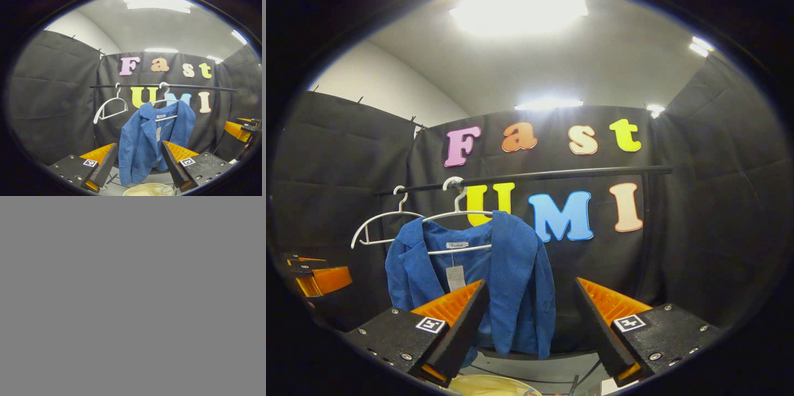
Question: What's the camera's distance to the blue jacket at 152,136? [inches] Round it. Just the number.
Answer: 12

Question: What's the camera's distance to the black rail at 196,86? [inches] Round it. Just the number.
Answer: 14

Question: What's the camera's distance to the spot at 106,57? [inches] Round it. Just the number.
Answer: 49

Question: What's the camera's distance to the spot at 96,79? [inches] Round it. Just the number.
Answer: 46

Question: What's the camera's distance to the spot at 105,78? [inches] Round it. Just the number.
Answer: 45

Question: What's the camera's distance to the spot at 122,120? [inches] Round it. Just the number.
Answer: 40

